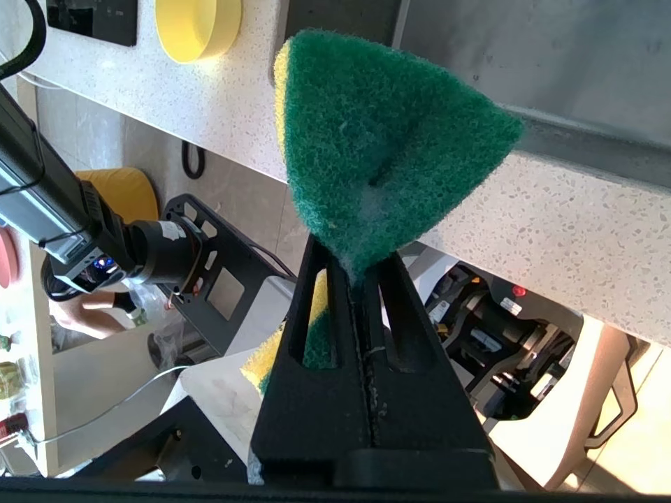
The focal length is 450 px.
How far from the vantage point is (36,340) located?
1.333m

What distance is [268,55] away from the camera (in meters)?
0.494

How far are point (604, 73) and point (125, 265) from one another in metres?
0.585

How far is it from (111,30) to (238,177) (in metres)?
1.240

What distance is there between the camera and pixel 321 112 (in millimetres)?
95

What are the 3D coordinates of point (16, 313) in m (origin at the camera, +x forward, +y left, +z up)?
(1.402, 1.046, -0.203)

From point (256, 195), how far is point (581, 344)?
4.271 feet

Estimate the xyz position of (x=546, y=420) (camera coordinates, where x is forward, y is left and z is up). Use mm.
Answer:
(1042, -474, -383)

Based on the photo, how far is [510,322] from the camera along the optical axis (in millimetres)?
1104

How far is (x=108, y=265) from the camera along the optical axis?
0.522m

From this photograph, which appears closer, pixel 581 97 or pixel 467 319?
pixel 581 97

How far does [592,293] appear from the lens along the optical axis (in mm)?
348

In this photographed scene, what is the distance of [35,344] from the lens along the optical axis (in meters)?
1.339

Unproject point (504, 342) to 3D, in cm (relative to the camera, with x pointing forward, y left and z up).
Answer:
(109.9, -40.1, -21.8)

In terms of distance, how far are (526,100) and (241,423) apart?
476 millimetres

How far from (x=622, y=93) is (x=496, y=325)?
72.2 centimetres

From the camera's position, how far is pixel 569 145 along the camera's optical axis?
425mm

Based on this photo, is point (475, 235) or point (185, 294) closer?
point (475, 235)

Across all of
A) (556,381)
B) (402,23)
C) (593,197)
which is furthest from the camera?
(556,381)

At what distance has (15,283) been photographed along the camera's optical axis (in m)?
1.349

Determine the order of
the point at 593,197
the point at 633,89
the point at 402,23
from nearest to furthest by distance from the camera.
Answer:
the point at 593,197
the point at 633,89
the point at 402,23

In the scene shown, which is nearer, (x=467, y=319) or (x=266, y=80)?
(x=266, y=80)

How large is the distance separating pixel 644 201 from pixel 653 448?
109.6cm
